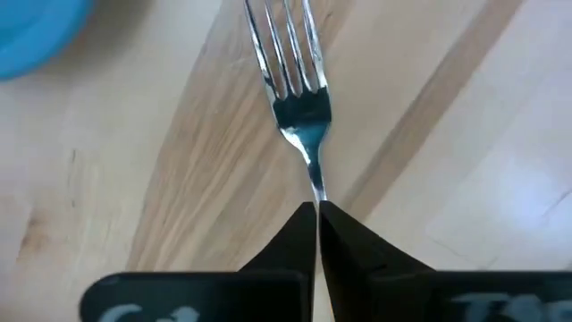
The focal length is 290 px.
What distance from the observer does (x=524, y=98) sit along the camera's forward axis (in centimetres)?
11.0

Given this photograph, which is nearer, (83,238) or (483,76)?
(483,76)

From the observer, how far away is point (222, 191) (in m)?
0.136

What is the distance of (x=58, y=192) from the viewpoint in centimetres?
14.3

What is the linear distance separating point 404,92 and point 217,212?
99mm

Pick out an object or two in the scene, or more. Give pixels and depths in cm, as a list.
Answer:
- fork (295, 89): 11.5 cm

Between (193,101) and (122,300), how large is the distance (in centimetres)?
9.7

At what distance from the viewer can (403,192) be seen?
5.07 inches

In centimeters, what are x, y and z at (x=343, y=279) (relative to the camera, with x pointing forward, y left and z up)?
(7.3, -1.4, -2.9)

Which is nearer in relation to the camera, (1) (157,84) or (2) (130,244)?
(1) (157,84)

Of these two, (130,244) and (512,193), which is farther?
(130,244)

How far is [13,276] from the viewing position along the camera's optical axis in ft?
0.549

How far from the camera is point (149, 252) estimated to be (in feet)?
0.501

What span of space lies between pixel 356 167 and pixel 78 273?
164 mm

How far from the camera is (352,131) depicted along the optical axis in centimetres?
12.0

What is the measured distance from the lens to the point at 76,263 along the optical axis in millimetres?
160

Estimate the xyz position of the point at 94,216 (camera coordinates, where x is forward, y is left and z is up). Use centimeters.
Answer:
(14.7, 9.9, -2.6)

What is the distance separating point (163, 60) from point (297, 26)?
55mm
